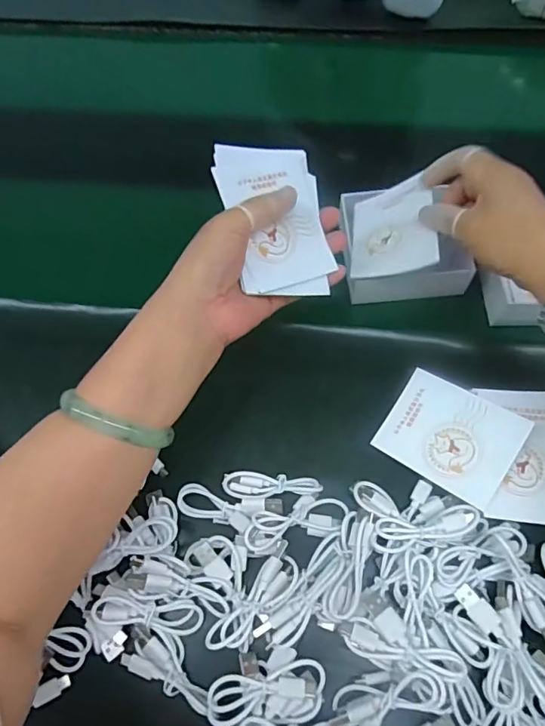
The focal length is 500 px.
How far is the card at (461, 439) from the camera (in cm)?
36.0
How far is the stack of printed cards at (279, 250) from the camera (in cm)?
35.5
